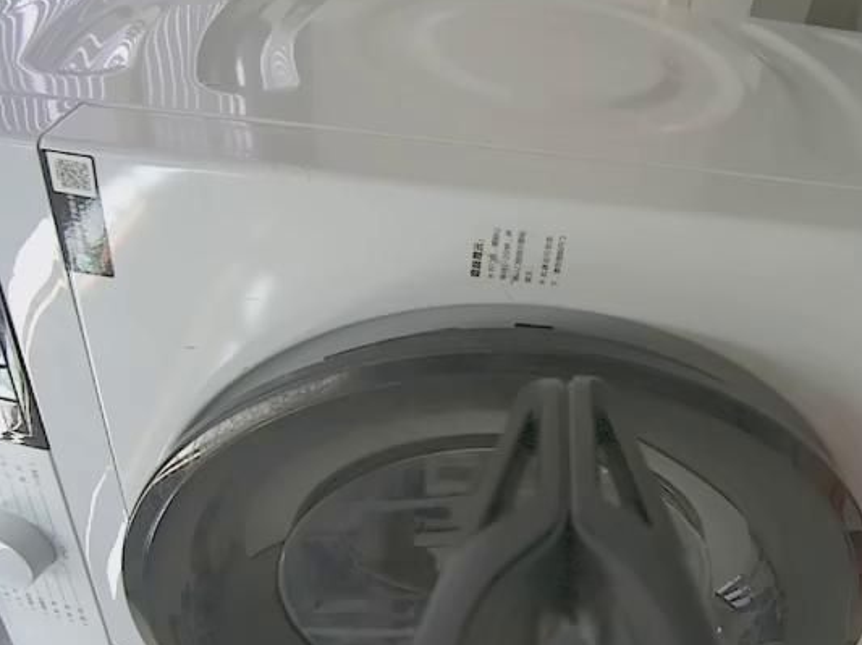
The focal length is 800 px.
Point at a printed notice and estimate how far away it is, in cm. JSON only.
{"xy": [518, 257], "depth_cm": 39.9}
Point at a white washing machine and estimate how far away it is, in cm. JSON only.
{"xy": [266, 201], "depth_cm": 38.6}
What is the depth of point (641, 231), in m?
0.391
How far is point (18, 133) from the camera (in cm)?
38.0
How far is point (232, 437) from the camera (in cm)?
42.1
